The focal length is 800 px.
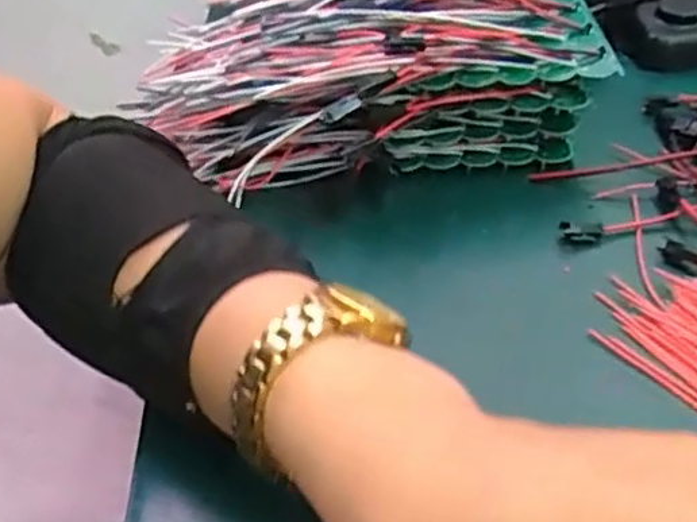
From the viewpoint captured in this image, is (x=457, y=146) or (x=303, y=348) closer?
(x=303, y=348)

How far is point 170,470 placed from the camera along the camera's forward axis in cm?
28.2

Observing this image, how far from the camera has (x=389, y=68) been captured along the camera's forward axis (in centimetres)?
35.2

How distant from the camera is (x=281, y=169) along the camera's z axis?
1.321ft

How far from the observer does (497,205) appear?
0.371 meters

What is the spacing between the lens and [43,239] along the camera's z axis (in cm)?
30.0

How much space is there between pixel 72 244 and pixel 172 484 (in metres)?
0.093

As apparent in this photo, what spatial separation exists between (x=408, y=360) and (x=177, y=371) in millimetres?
75

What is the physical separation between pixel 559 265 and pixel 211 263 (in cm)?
16.0

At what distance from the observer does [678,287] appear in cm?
31.3

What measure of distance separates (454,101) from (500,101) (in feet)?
0.073

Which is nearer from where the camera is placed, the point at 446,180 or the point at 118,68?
the point at 446,180

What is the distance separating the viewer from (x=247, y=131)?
0.380 meters

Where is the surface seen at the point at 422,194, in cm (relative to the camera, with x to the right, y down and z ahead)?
(3.6, -3.2, 38.7)

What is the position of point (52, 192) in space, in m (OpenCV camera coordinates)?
(-0.110, -0.026, 0.303)

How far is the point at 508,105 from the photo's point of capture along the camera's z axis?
1.217 ft

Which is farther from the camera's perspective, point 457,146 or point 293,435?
point 457,146

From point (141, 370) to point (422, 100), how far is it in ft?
0.580

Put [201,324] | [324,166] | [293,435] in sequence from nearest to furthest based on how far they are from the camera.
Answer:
1. [293,435]
2. [201,324]
3. [324,166]

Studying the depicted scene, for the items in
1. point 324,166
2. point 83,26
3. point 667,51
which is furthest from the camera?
point 83,26

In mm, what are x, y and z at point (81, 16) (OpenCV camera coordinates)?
(-202, -186, 616)

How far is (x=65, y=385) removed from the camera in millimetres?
807

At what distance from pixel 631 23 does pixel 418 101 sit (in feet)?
0.569
